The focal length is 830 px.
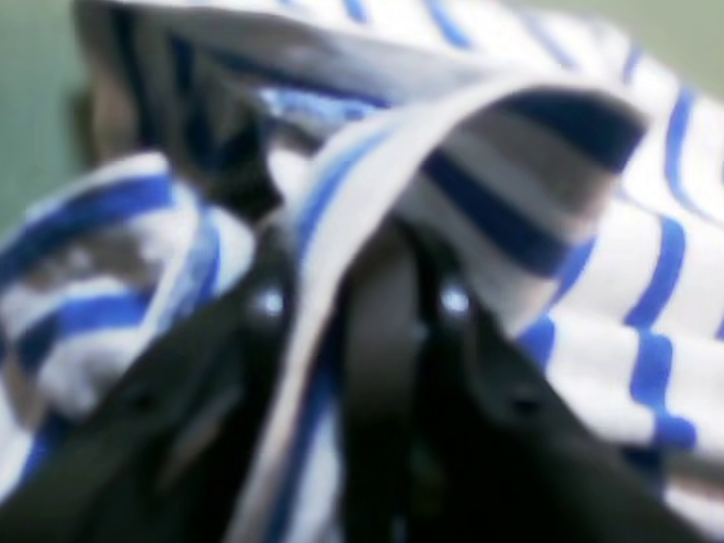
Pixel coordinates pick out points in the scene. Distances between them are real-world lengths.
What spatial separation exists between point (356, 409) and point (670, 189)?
123 millimetres

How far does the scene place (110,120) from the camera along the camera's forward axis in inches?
6.59

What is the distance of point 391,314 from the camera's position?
0.331 ft

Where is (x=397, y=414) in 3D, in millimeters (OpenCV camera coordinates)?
(4, 17, 98)

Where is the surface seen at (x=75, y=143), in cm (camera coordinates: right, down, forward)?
(-6.0, -2.7, 17.3)

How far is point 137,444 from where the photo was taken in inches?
3.02

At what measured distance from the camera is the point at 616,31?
22.2 cm

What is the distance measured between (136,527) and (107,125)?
0.374 ft

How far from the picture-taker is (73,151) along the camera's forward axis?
0.173m

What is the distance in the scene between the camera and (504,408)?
0.280ft

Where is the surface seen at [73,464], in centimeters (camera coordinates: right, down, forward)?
(-2.7, 1.8, 7.4)

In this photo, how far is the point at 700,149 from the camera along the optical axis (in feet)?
0.662

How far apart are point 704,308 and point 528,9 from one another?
0.302ft

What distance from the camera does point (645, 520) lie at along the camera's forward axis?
0.229 ft

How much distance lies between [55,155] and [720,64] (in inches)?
6.86

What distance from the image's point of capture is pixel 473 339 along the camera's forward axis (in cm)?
9.7
